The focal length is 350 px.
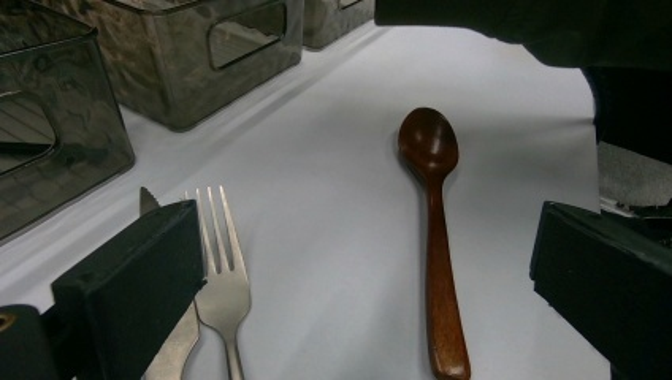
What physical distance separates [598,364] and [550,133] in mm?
195

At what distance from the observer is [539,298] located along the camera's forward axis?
0.174 m

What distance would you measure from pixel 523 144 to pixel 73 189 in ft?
0.987

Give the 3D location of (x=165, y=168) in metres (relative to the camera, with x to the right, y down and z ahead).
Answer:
(-0.102, -0.013, 0.206)

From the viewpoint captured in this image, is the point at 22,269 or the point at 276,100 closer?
the point at 22,269

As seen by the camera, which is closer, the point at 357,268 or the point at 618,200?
the point at 357,268

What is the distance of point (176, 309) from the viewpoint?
0.257 ft

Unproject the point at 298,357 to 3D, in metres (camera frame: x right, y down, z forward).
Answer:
(-0.015, 0.068, 0.140)

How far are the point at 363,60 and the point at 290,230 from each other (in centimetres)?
22.2

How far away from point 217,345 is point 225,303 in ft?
0.059

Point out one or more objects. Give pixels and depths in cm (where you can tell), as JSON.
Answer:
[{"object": "steel fork", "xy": [221, 279], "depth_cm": 15.9}, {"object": "brown wooden spoon", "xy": [435, 214], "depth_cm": 19.0}, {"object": "steel knife", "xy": [178, 339]}]

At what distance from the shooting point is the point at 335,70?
31.9 cm

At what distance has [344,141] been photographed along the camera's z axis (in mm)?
246

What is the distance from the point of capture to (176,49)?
196mm

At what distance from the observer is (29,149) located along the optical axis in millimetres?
195

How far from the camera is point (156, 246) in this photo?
0.069m

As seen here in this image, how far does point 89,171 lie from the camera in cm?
17.9

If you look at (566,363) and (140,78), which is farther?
(140,78)
